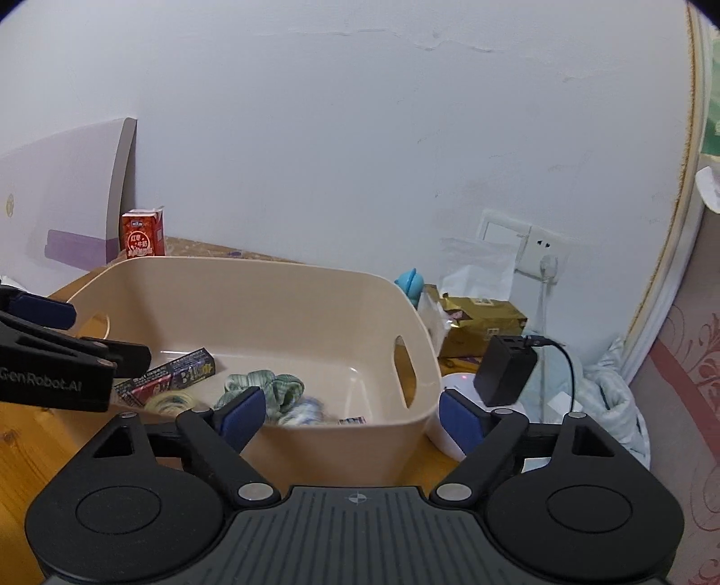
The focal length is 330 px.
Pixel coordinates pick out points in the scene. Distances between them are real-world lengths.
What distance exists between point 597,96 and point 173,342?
751mm

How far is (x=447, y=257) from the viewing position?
44.5 cm

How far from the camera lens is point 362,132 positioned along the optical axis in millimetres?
513

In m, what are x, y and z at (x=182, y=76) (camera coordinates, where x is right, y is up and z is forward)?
(-0.374, 0.509, 0.503)

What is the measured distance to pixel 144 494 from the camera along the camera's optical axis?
4.9 cm

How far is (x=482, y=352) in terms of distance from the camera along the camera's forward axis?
446 millimetres

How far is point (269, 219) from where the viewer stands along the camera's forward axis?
62.3 cm

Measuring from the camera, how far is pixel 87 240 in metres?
0.62

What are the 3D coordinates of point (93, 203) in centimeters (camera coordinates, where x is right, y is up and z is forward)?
(-64.1, 27.4, 59.2)

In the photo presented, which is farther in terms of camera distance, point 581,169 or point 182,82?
point 182,82

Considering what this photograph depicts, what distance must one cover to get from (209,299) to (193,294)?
0.02 meters

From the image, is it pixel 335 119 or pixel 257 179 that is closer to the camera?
pixel 335 119

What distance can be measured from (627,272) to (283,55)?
773 mm

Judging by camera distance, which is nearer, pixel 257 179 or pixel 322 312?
pixel 322 312

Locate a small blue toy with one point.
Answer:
[411, 284]

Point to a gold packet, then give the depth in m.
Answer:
(482, 320), 0.420 m

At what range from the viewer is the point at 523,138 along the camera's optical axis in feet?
1.49

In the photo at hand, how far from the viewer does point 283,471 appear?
179mm

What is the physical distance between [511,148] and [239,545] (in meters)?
0.60
